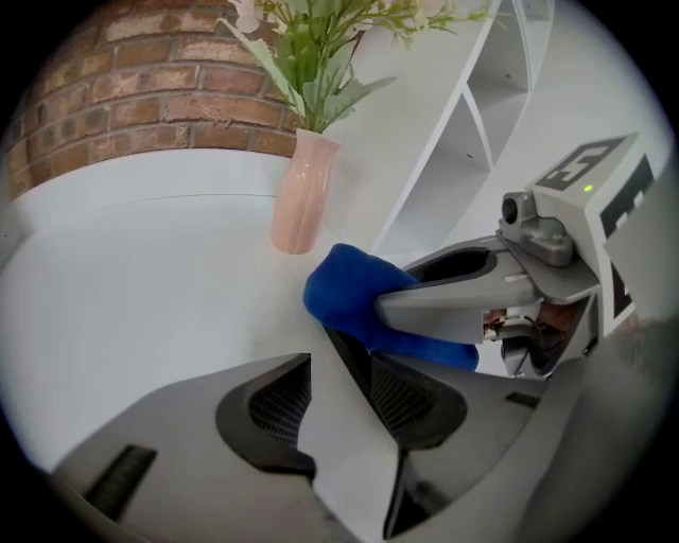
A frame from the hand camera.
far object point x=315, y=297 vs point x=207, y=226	Point x=207, y=226
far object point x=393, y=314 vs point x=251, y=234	Point x=251, y=234
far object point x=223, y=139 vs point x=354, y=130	Point x=223, y=139
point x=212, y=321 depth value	3.8 in
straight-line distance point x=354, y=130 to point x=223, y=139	10.4 in
